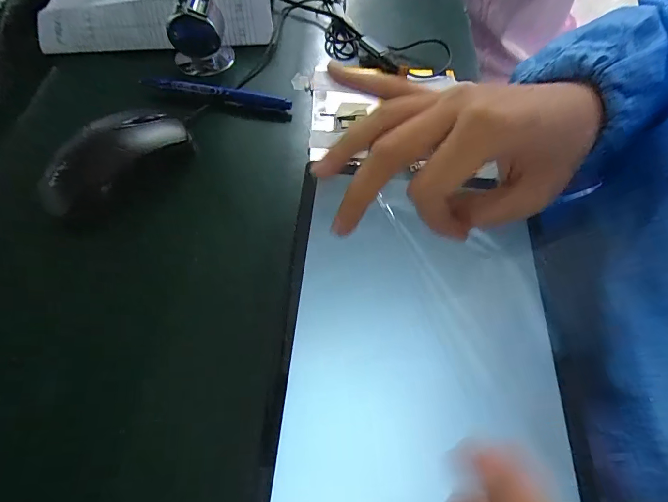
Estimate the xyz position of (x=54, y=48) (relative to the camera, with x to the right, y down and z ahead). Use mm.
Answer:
(-254, -184, 346)

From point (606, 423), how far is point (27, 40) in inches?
20.44

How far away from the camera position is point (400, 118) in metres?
0.182

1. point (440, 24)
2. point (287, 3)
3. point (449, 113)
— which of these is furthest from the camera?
point (440, 24)

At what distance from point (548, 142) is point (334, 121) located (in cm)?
18.0

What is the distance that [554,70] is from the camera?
20.4 cm

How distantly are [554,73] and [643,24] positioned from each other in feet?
0.151

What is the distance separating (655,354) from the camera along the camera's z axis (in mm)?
183

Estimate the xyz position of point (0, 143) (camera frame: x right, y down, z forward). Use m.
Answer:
(-0.291, -0.094, 0.332)

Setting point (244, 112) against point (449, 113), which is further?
point (244, 112)

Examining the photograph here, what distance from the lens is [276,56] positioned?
0.366 m

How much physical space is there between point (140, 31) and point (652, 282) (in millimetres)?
440

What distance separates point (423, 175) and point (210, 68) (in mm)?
278

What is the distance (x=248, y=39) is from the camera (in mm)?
365

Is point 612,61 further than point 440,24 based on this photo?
No

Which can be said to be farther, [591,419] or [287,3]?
[287,3]

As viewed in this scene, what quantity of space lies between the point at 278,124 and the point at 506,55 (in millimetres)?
678

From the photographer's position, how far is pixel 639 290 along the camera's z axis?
0.653 ft

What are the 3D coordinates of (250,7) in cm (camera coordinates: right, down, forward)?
(-7.7, -22.2, 34.7)

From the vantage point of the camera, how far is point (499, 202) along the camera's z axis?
0.182m

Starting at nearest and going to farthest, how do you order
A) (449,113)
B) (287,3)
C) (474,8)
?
(449,113) < (287,3) < (474,8)

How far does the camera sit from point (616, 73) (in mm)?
187

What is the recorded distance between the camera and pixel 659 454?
0.165 m
